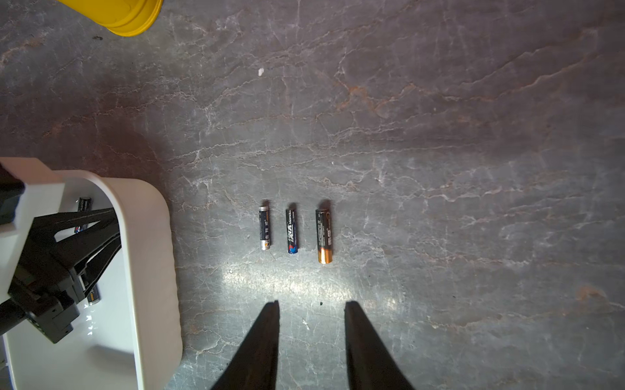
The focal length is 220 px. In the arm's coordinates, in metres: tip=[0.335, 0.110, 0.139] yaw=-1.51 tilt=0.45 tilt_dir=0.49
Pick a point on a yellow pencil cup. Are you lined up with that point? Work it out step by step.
Yellow pencil cup: pixel (118, 13)
Spot straight below the gripper: (334, 237)
Offset right in the image ≈ -0.210 m
Offset up in the image ≈ 0.204 m
Image right, in the arm's axes = (cos(yaw), sin(yaw)) = (cos(-1.51), sin(-1.51)) = (0.061, -0.998)
Image up, in the arm's axes = (-sin(yaw), cos(yaw)) = (0.998, 0.061)
Move = offset right × image right + offset up × image up = -0.210 × (0.061, -0.998) + 0.204 × (0.998, 0.061) = (0.191, 0.222) m
Goal = tip + move = (0.335, 0.110) + (0.191, 0.222) = (0.526, 0.332) m
Length of the move = √(0.191² + 0.222²) = 0.293 m
Lined up (within 0.02 m)? 0.293 ≥ 0.02, so no
